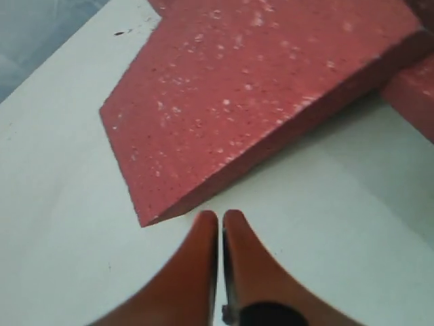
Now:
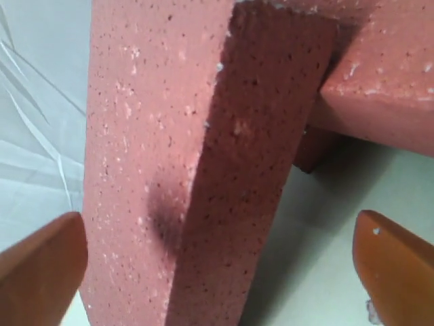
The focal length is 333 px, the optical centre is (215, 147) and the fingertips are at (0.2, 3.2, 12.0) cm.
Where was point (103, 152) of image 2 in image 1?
[200, 29]
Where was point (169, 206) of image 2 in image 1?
[268, 110]
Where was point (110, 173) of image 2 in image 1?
[204, 51]
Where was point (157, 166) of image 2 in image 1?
[271, 79]
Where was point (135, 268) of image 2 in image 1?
[202, 128]
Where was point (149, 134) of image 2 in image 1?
[274, 53]
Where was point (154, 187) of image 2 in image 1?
[257, 90]
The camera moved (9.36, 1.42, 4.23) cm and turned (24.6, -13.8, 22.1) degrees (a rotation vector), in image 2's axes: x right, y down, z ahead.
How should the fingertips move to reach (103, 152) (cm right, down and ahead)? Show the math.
In image 1: (200, 29)
Lens distortion: small
With the camera's turn undone = (200, 29) rotated by (-24.6, 13.8, -22.1) degrees = (264, 172)
Disparity in x = 264 - 103 = 161 px
Pixels from centre = 264 - 215 = 49 px
Depth = (focal length * move right - pixels from centre * move ahead) / disparity = (333 * 9.36 - 49 * 4.23) / 161 = (3116.88 - 207.27) / 161 = 2909.61 / 161 = 18.1 cm
Right of the camera = (x - centre x) * depth / focal length = (103 - 215) * 18.1 / 333 = -6.1 cm
Down from the camera = (y - centre y) * depth / focal length = (152 - 147) * 18.1 / 333 = 0.3 cm
From the fingertips = (right, down, depth) - fingertips = (-6.1, 0.3, 18.1) - (0.2, 3.2, 12.0) = (-6.3, -2.9, 6.1) cm
Between the fingers? no
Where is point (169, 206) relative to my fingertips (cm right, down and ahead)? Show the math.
In image 1: (268, 110)
Lens distortion: small
With the camera's turn undone = (268, 110) rotated by (-24.6, 13.8, -22.1) degrees = (367, 220)
Disparity in x = 367 - 169 = 198 px
Pixels from centre = 367 - 215 = 152 px
Depth = (focal length * move right - pixels from centre * move ahead) / disparity = (333 * 9.36 - 152 * 4.23) / 198 = (3116.88 - 642.96) / 198 = 2473.92 / 198 = 12.5 cm
Right of the camera = (x - centre x) * depth / focal length = (169 - 215) * 12.5 / 333 = -1.7 cm
Down from the camera = (y - centre y) * depth / focal length = (206 - 147) * 12.5 / 333 = 2.2 cm
From the fingertips = (right, down, depth) - fingertips = (-1.7, 2.2, 12.5) - (0.2, 3.2, 12.0) = (-1.9, -1.0, 0.5) cm
Between the fingers? maybe
